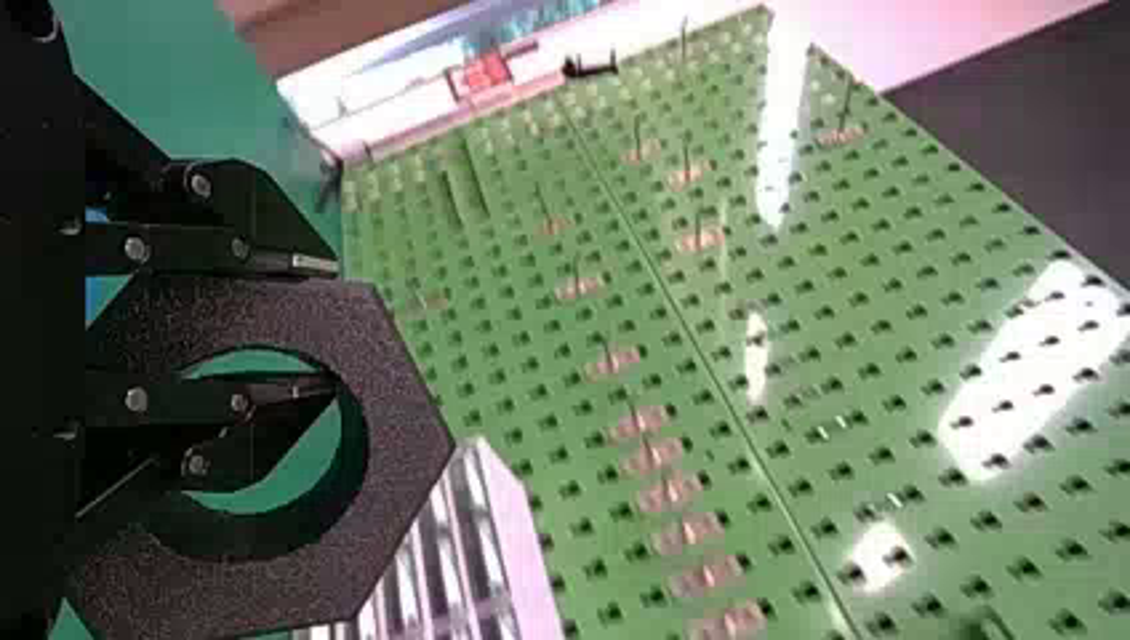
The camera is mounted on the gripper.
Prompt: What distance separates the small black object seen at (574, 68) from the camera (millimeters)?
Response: 1067

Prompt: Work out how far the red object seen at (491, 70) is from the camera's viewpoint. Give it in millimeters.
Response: 1556

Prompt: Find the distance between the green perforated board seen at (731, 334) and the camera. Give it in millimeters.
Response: 785

